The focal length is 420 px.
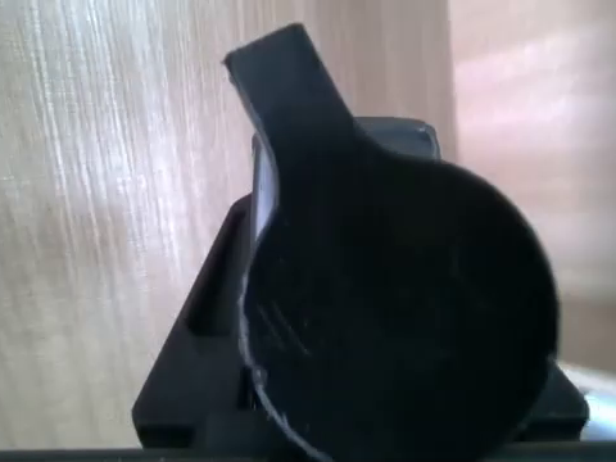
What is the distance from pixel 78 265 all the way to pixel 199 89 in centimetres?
14.3

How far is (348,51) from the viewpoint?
1.240 ft

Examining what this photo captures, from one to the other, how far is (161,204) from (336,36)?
21.6 centimetres

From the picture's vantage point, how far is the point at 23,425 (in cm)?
23.9

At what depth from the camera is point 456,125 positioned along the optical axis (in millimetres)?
468

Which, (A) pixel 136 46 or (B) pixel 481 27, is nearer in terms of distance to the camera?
(A) pixel 136 46

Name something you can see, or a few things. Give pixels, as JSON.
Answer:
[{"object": "dark bottle", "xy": [395, 320]}]

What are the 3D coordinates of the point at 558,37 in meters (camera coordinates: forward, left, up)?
(0.381, -0.224, 0.173)

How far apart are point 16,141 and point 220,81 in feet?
0.449

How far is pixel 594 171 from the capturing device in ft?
1.201

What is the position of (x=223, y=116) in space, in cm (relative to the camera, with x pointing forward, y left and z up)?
(30.4, 6.1, 8.4)

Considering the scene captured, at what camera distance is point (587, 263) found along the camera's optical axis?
0.374 meters

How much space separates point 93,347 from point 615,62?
44.5cm

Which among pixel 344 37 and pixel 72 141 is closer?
pixel 72 141

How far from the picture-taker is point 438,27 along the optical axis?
0.458m

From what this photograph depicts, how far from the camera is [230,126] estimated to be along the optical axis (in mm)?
308

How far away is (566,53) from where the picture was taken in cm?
37.8

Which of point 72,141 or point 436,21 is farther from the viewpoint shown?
point 436,21
